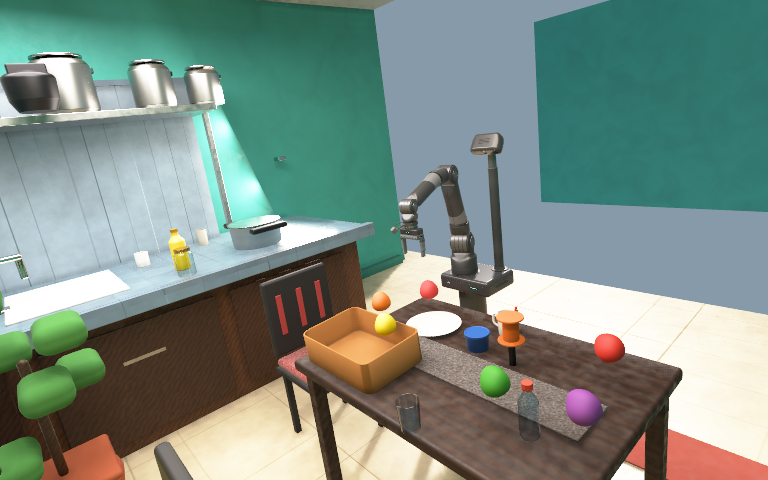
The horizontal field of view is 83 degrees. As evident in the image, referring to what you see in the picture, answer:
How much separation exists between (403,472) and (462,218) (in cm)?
134.6

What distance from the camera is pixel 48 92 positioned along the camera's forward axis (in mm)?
2446

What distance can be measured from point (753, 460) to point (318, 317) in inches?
88.77

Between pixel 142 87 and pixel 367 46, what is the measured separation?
263.7 centimetres

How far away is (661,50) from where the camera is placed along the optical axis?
5.969 metres

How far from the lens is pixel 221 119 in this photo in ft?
12.934

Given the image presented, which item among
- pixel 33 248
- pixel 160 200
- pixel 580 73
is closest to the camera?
pixel 33 248

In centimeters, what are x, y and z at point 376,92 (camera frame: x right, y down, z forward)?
(-8.7, -170.7, 506.3)

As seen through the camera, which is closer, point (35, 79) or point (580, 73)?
point (35, 79)

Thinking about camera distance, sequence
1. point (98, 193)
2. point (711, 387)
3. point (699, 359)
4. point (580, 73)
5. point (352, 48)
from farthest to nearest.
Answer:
point (580, 73)
point (352, 48)
point (98, 193)
point (699, 359)
point (711, 387)

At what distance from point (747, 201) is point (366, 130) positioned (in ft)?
16.548

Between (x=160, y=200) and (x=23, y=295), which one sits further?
(x=160, y=200)

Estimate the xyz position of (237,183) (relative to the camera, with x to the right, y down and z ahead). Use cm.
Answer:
(-137.3, -53.0, 410.1)

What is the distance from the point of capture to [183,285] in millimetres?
2596

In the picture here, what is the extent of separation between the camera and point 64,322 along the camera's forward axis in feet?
5.741

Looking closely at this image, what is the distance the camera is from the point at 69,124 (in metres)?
2.950

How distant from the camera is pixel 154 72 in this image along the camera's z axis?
3050 millimetres

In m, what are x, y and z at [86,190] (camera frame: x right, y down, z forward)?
(-2.173, -0.362, 3.196)

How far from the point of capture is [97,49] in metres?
3.288

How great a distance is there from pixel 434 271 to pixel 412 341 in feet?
11.166

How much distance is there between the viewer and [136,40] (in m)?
3.447

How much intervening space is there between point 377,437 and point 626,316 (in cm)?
224.0

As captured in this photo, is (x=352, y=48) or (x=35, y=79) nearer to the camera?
(x=35, y=79)
